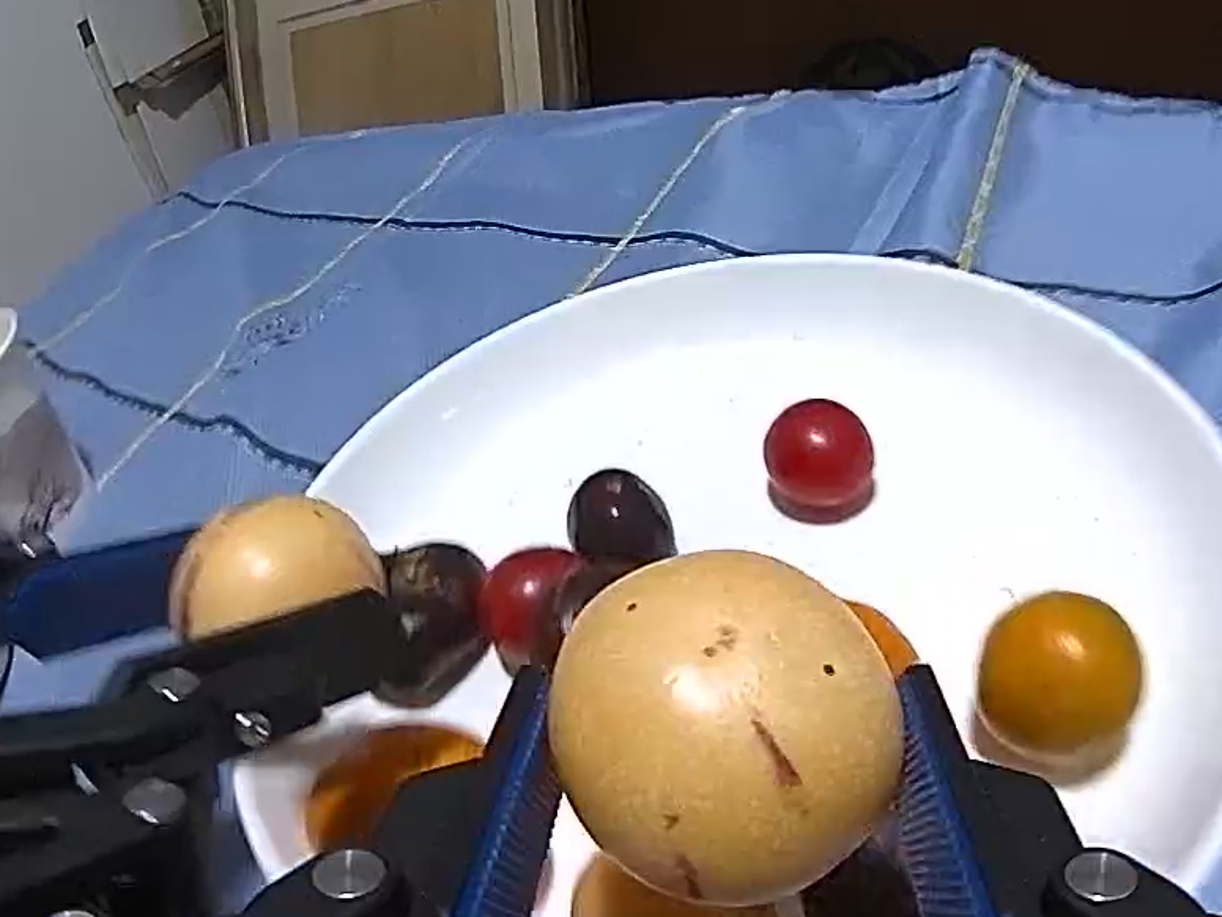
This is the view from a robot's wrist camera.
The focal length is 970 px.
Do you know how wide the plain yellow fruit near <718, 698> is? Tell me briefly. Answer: Around 3.8 centimeters across.
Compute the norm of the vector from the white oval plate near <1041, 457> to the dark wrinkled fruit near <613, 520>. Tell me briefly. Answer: Somewhere around 12.0 centimeters.
